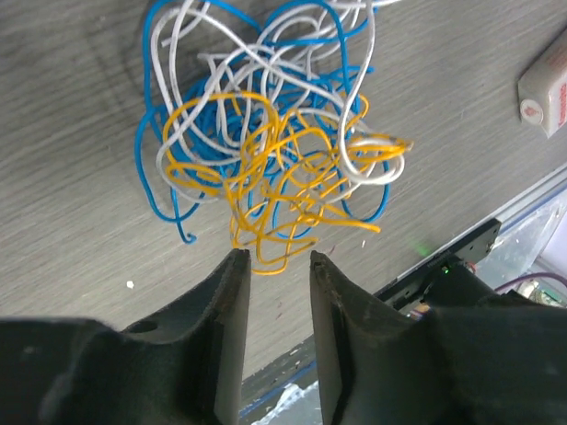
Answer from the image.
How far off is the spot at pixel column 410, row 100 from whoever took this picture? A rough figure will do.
9 in
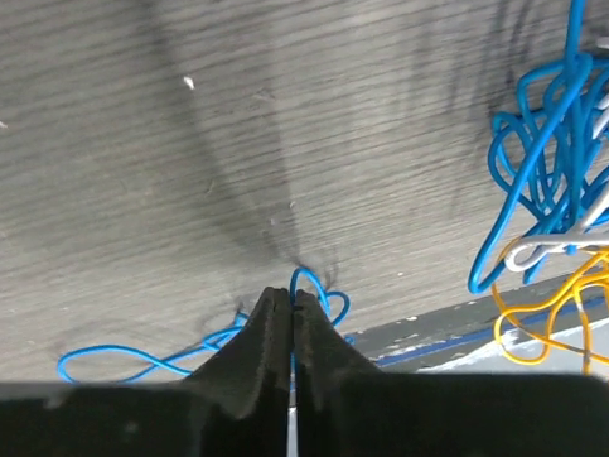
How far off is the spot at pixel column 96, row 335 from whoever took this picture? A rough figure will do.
7 in
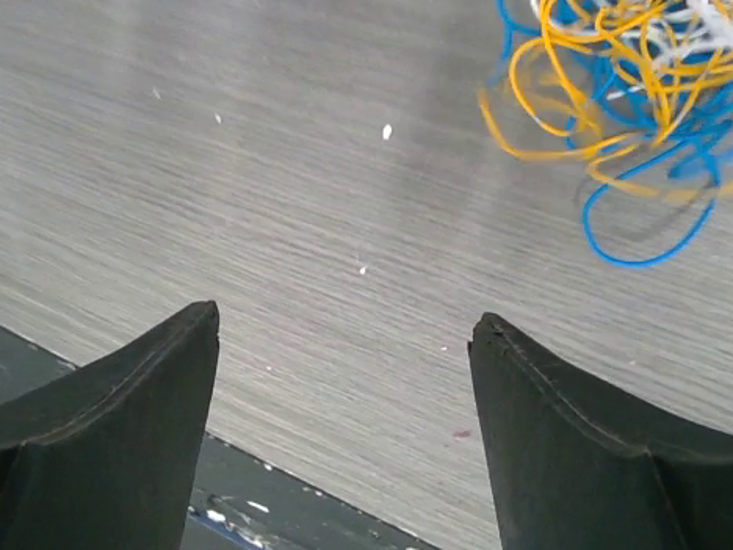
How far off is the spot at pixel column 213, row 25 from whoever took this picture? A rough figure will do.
10 in
